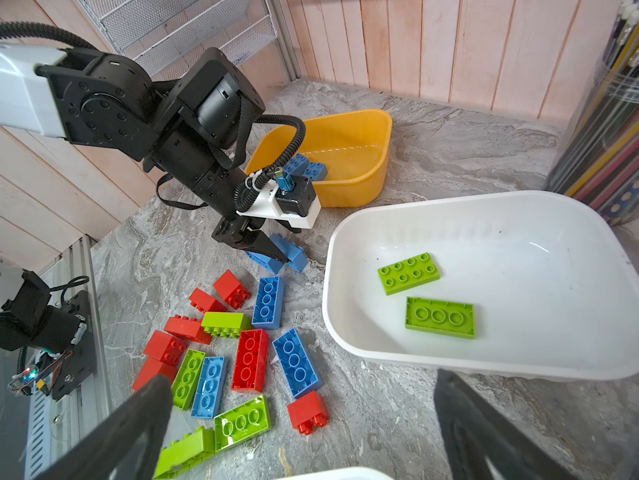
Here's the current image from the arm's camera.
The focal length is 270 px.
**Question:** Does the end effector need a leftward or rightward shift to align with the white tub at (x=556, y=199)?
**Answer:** right

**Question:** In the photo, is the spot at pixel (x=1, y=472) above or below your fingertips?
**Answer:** below

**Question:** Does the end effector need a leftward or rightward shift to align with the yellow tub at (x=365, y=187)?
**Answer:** right

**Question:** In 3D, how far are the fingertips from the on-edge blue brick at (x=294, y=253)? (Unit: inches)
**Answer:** ~11.1 inches

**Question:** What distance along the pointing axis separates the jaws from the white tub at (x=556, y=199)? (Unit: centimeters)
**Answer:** ~17.8 centimeters

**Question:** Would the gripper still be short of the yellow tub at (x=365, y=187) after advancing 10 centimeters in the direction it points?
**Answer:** yes

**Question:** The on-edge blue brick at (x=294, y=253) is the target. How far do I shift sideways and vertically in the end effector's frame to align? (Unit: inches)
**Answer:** left 0.1 inches; down 4.0 inches

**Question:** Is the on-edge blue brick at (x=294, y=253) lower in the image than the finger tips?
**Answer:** no

